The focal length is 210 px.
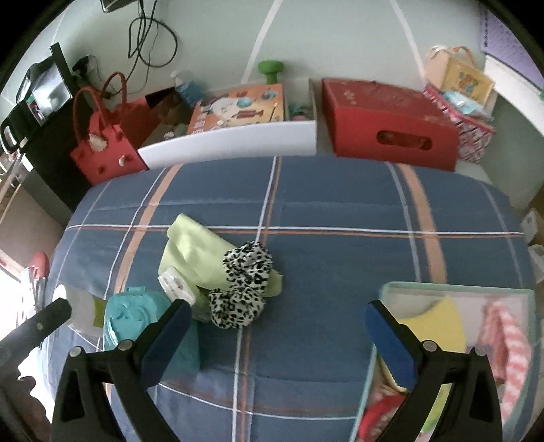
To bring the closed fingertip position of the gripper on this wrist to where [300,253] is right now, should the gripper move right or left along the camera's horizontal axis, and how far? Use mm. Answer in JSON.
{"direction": "right", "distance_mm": 28}

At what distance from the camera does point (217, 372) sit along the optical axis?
183 mm

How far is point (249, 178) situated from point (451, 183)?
36.5 cm

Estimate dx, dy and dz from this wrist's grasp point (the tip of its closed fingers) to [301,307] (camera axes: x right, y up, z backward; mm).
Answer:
(26, -35, -81)

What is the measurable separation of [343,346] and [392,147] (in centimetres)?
40.3

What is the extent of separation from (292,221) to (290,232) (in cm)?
1.6

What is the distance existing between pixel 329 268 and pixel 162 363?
19.4 centimetres

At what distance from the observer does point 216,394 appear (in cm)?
17.0

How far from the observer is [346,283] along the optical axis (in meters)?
0.22

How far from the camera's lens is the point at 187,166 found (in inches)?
14.36

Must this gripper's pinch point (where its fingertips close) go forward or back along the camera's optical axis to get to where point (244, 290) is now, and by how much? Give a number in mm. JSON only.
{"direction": "forward", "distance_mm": 59}

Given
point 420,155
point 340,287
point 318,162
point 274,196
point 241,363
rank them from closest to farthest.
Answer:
point 241,363
point 340,287
point 274,196
point 318,162
point 420,155

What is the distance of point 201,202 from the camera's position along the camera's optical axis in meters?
0.30

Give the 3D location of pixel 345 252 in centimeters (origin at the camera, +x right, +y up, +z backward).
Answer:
(8.2, -1.4, -23.5)

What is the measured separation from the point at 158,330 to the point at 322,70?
67.7 cm

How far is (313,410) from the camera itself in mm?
153

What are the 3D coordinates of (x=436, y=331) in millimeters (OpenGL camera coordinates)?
(155, -88, -142)

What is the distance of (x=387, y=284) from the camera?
17.7cm

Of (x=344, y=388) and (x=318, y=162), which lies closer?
(x=344, y=388)

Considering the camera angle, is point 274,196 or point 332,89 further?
point 332,89

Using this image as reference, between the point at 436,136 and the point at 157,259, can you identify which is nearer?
the point at 157,259

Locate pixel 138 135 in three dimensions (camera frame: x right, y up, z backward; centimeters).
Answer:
(-33.7, 25.7, -38.5)

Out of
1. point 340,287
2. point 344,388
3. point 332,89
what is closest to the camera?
point 344,388

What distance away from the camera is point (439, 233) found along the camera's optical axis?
0.741ft

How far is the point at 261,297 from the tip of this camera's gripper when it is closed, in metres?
0.07

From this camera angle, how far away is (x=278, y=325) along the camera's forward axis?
8.00 inches

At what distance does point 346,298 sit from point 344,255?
5.1 centimetres
